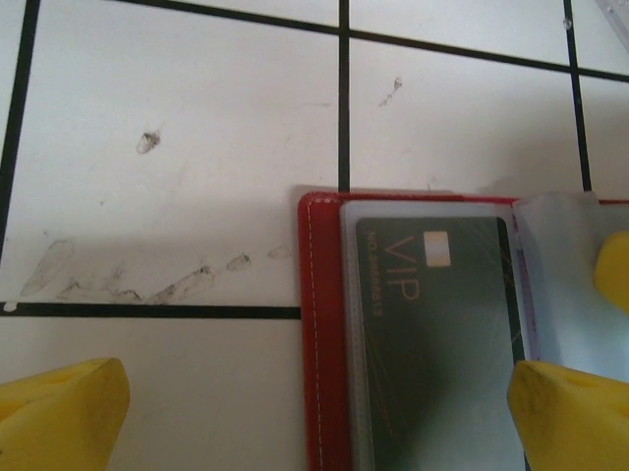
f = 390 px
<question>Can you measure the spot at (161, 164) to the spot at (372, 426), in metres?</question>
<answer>Straight line: 0.101 m.</answer>
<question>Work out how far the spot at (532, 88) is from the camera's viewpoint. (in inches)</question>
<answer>It's roughly 6.1 in from the lens.</answer>
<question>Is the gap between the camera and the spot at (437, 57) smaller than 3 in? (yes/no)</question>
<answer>No.</answer>
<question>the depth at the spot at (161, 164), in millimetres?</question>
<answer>119 mm, roughly.</answer>
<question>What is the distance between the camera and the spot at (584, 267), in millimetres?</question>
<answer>The camera is 121 mm from the spot at (584, 267).</answer>
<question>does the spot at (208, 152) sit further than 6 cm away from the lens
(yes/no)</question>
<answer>Yes.</answer>
